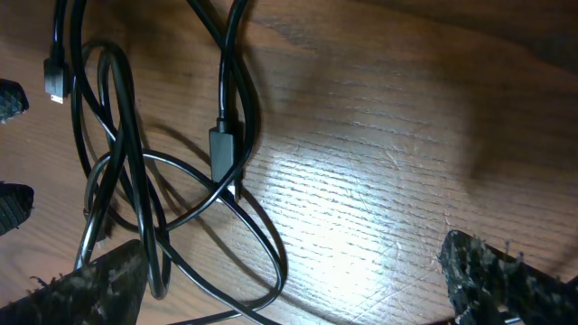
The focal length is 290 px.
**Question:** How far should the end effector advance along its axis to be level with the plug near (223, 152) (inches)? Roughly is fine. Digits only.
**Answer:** 2

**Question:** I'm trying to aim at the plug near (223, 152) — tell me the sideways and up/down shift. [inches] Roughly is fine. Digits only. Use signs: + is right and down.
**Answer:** -1, -1

